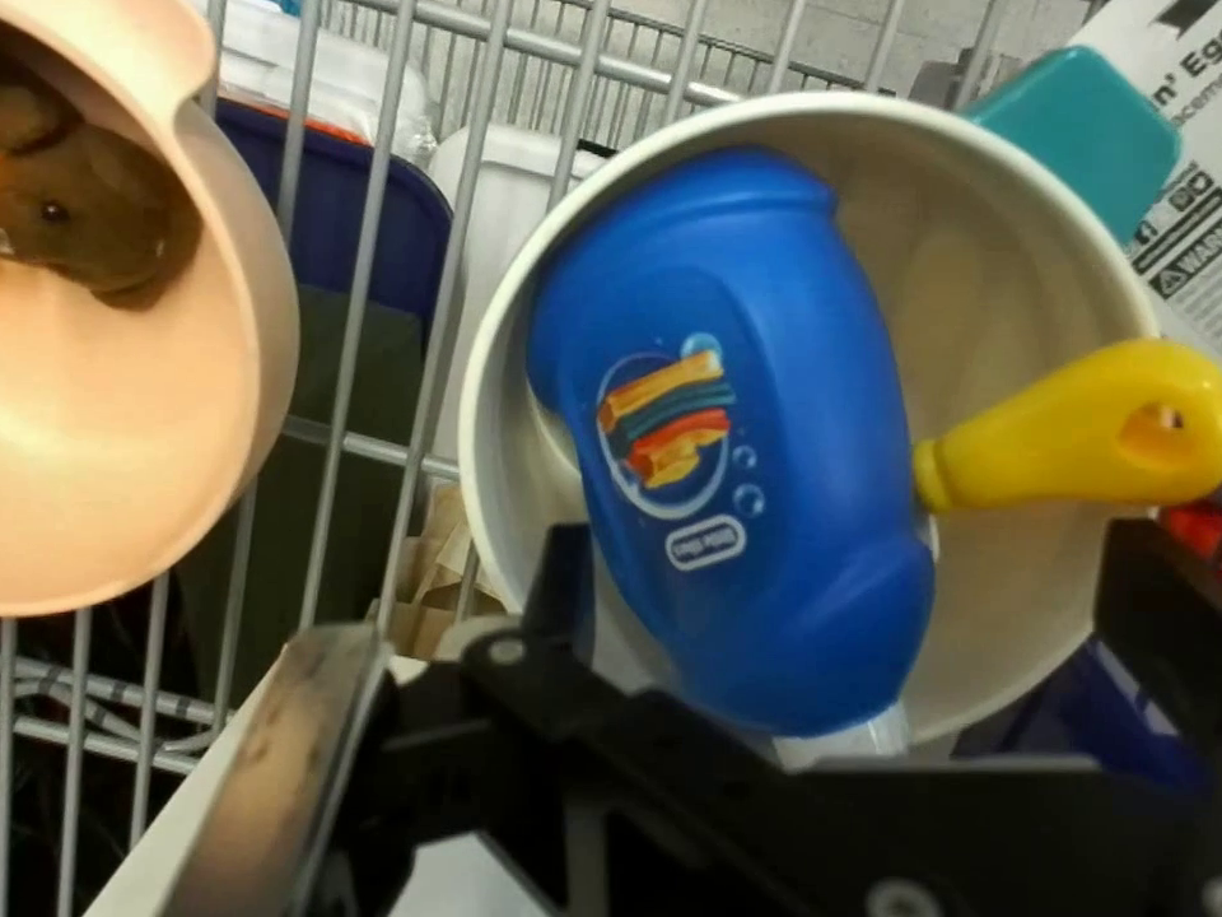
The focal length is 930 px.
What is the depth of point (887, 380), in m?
0.17
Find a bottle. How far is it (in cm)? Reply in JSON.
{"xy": [761, 419], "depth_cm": 15.7}
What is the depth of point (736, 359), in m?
0.16
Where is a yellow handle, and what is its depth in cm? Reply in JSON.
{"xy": [1080, 434], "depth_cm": 15.3}
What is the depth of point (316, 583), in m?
0.25
